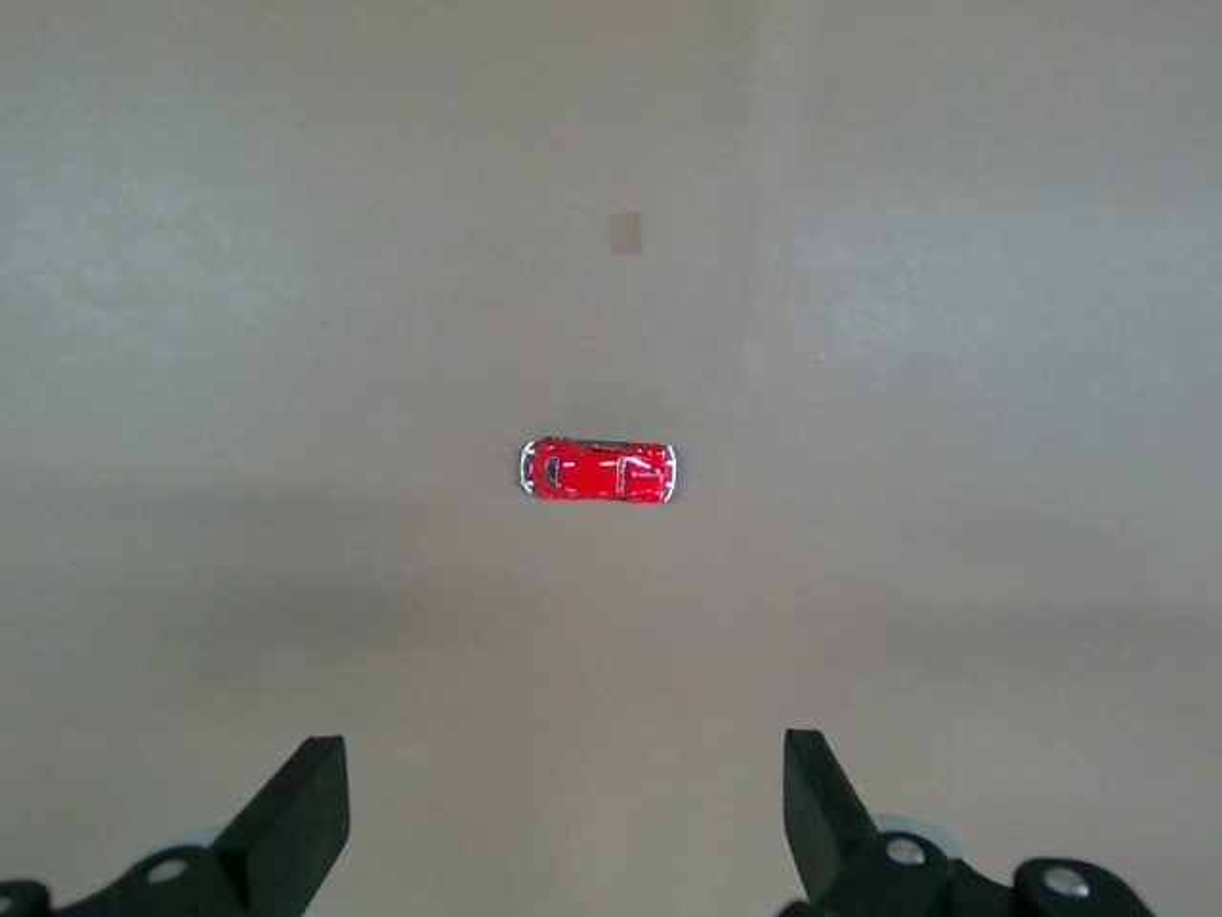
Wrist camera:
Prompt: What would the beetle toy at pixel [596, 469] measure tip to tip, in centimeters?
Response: 12 centimeters.

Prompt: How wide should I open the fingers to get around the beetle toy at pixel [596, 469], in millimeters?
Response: 43 millimeters.

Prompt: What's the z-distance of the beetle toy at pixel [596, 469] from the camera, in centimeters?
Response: 55 centimeters.

